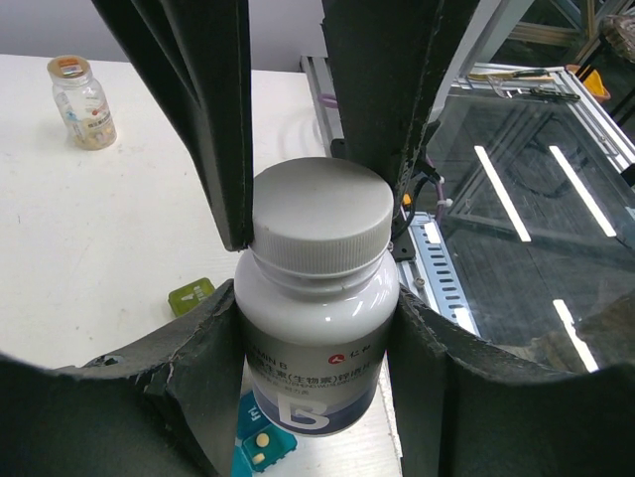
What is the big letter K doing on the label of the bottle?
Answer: The big letter on the bottle's label is a B, not a K.
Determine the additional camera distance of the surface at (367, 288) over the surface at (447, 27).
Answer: roughly 21 mm
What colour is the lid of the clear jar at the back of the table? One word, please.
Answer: Orange
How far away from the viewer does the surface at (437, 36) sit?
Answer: roughly 85 mm
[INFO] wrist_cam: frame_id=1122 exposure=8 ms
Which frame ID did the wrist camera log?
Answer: The wrist camera logged frame ID 1122.
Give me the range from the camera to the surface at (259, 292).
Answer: roughly 105 mm
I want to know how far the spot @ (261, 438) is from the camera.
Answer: roughly 315 mm
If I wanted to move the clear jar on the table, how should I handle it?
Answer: Gently, keeping it upright.
